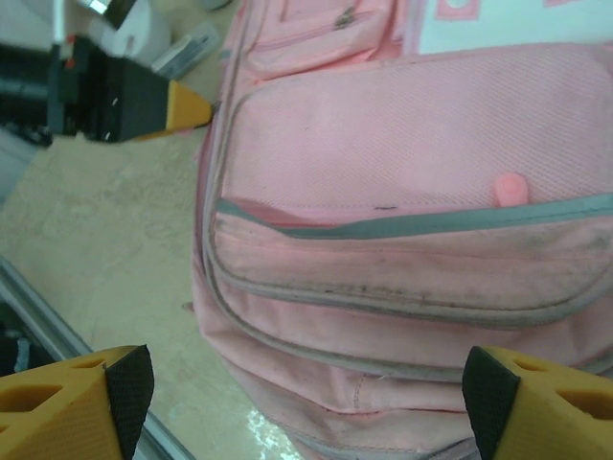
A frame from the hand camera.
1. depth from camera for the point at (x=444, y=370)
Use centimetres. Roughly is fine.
16 cm
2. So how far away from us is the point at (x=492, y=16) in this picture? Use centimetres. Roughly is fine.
22 cm
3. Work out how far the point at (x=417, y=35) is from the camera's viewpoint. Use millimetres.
234 mm
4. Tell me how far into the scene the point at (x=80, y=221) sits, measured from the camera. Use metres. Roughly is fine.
0.47 m
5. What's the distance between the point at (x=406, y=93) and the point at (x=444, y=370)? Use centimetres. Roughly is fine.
15 cm
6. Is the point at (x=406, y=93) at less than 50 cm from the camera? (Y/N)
Y
